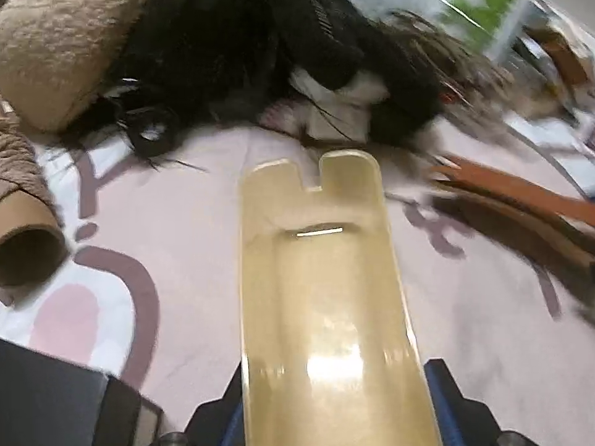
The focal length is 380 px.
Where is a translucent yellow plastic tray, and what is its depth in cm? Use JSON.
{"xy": [327, 320], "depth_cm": 13.5}
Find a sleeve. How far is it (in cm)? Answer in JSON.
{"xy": [522, 196], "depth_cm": 15.1}
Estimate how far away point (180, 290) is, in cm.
15.1
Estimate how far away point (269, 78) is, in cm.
17.7
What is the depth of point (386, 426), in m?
0.12
